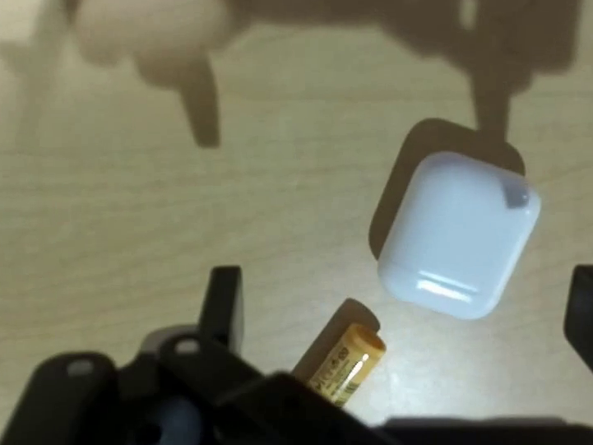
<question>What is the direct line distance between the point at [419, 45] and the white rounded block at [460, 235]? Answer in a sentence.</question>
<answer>Measured point to point, the point at [419, 45] and the white rounded block at [460, 235] are 6.6 cm apart.</answer>
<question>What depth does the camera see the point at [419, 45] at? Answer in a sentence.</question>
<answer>The range from the camera to the point at [419, 45] is 20.6 cm.</answer>
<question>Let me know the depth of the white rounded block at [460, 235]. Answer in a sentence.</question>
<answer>The camera is separated from the white rounded block at [460, 235] by 20.2 cm.</answer>
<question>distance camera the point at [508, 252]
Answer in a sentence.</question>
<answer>Measured from the camera, the point at [508, 252] is 20.3 cm away.</answer>
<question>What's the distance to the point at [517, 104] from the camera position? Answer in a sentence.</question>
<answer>In this image, the depth of the point at [517, 104] is roughly 21.1 cm.</answer>
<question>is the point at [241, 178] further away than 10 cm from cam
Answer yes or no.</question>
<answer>Yes</answer>
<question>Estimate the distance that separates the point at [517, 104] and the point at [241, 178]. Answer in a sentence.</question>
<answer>The direct distance between the point at [517, 104] and the point at [241, 178] works out to 10.0 cm.</answer>
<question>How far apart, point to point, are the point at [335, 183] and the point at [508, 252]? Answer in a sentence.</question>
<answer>Taking depth into account, the point at [335, 183] and the point at [508, 252] are 6.4 cm apart.</answer>
